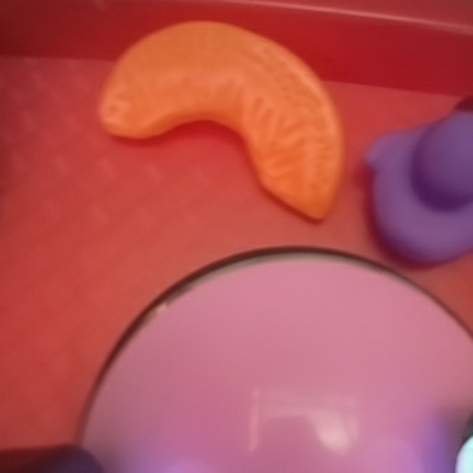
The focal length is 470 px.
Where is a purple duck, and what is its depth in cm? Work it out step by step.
Position in the image: (442, 189)
Edge pixels: (431, 123), (455, 257)
Apparent span = sqrt((455 - 431)^2 + (257 - 123)^2) = 136 px
Real span: about 2.8 cm
Distance from the camera = focal length * real span / apparent span = 470 * 2.8 / 136 = 9.7 cm
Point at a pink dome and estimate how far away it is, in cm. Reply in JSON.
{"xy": [302, 387], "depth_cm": 7.5}
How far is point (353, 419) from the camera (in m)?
0.074
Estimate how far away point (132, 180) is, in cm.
11.2
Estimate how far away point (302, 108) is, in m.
0.103
